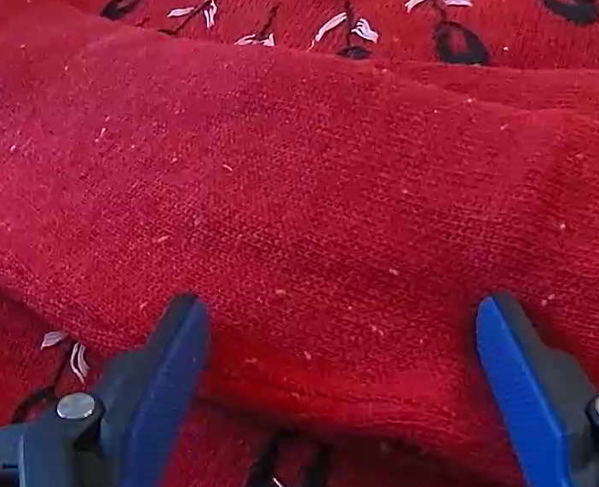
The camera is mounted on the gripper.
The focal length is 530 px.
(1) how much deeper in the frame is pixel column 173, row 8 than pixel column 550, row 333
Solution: 0.114 metres
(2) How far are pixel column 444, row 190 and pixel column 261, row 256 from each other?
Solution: 0.050 metres
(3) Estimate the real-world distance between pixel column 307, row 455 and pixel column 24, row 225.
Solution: 0.121 metres
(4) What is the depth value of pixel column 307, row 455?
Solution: 0.117 metres
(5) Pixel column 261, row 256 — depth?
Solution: 0.137 metres
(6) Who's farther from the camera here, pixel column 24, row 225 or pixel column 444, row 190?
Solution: pixel column 24, row 225
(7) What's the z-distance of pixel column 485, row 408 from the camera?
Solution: 0.107 metres
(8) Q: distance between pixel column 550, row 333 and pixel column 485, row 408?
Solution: 0.023 metres
